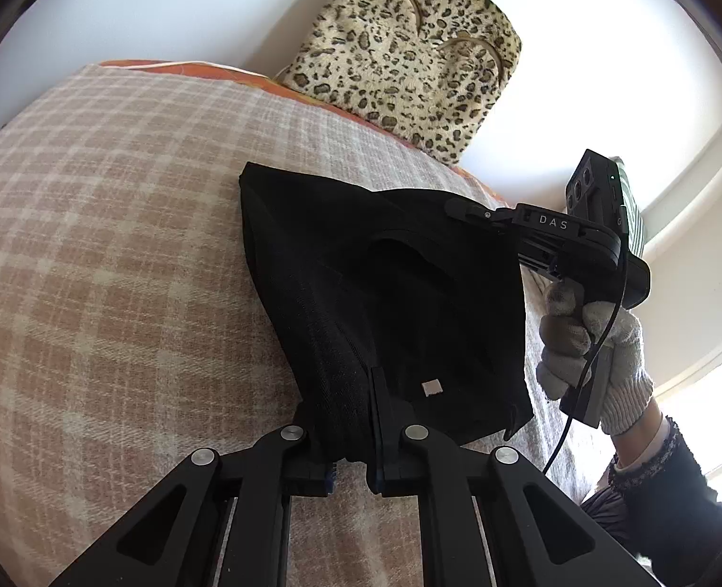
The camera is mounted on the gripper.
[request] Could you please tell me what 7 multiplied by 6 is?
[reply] 42
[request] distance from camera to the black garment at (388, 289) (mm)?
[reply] 189 millimetres
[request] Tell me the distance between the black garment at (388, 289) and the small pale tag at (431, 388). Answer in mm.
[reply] 70 millimetres
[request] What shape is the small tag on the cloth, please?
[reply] Roughly rectangular
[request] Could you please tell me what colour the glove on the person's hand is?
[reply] The glove is grey.
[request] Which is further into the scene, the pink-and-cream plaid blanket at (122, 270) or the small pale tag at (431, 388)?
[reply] the small pale tag
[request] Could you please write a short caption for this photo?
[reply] Two grippers hold up a piece of cloth above a bed.
